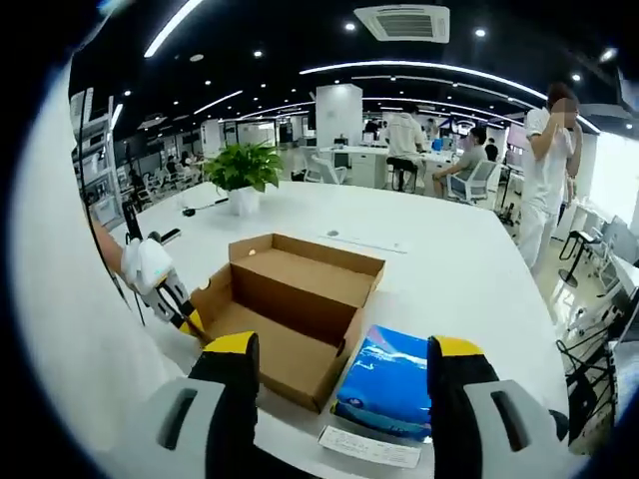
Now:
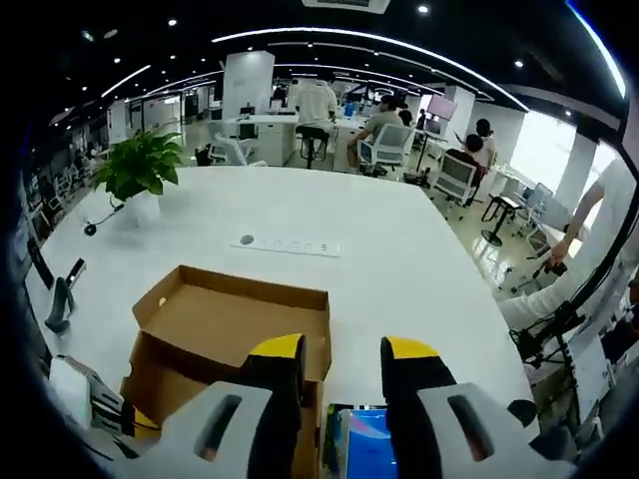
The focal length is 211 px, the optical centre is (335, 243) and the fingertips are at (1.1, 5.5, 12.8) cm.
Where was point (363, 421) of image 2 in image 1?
[381, 333]
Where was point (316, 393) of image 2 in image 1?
[354, 315]
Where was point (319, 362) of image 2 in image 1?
[361, 300]
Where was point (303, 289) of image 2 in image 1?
[364, 256]
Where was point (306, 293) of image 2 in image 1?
[366, 260]
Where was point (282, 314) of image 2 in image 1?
[343, 274]
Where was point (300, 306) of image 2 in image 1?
[359, 272]
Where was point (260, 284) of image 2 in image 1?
[331, 250]
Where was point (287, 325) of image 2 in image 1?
[345, 280]
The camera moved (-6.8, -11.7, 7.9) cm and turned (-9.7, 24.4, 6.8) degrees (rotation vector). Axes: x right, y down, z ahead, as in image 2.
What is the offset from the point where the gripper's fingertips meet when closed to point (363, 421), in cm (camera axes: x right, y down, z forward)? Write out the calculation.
In image 1: (381, 333)
Lens distortion: too large to triangulate
Estimated depth ≈ 15.5 cm
Right of the camera ≈ 2.8 cm
Down from the camera ≈ 18.0 cm
Offset = (right, down, depth) - fingertips = (2.8, 18.0, 15.5) - (1.1, 5.5, 12.8) = (1.7, 12.5, 2.7) cm
If I closed now, would that point be between the fingertips? no
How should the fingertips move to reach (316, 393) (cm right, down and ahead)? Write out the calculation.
In image 1: (354, 315)
Lens distortion: too large to triangulate
Estimated depth ≈ 21.5 cm
Right of the camera ≈ -2.5 cm
Down from the camera ≈ 18.8 cm
Offset = (right, down, depth) - fingertips = (-2.5, 18.8, 21.5) - (1.1, 5.5, 12.8) = (-3.6, 13.3, 8.7) cm
If I closed now, would that point be between the fingertips? no
